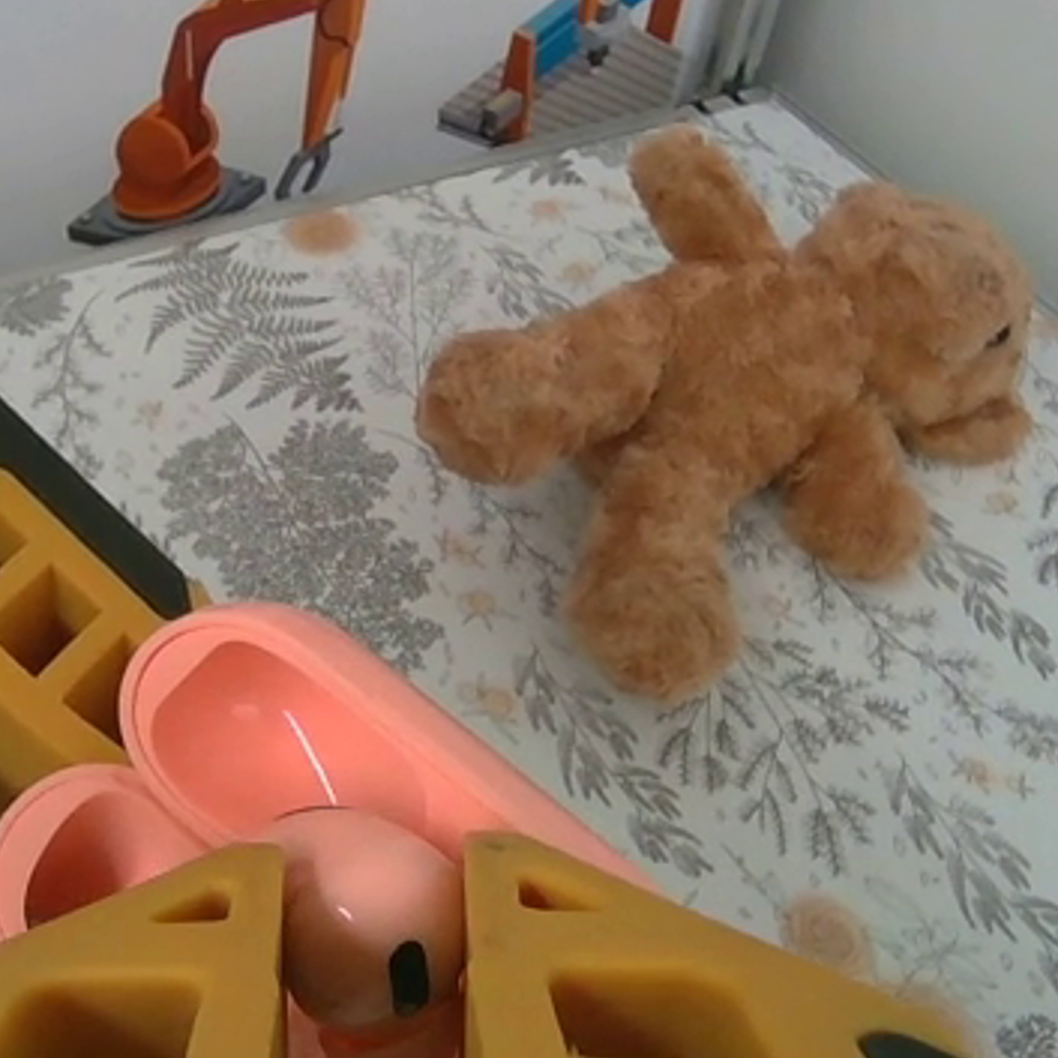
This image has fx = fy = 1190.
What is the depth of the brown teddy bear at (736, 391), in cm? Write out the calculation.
Actual size ≈ 16.5 cm
Edge pixels: (625, 285), (913, 561)
Size in pixels = sqrt((913 - 625)^2 + (561 - 285)^2) = 399 px
Distance from the camera = focal length * actual size / size in pixels = 1190 * 16.5 / 399 = 49.2 cm
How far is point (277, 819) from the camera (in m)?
0.098
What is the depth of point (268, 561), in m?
0.502
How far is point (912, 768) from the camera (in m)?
0.448
